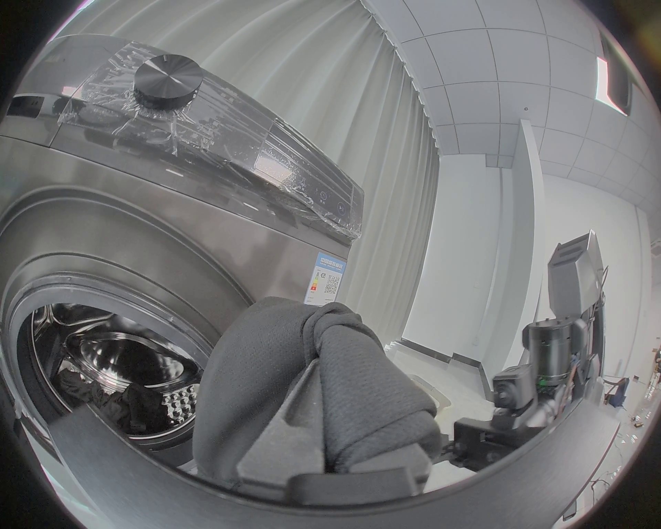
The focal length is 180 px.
(1) The surface at x=202, y=141 from the surface at x=360, y=264, distance (centimetres)? Round it. Spell it out.
Solution: One hundred two centimetres
(2) i need the depth for the surface at x=202, y=141
[centimetres] Round it. Spell it out.
Solution: Eleven centimetres
(3) Between the surface at x=462, y=261 and the surface at x=205, y=355, what's the distance (centimetres)? Round it. Spell it out.
Solution: Two hundred sixty centimetres
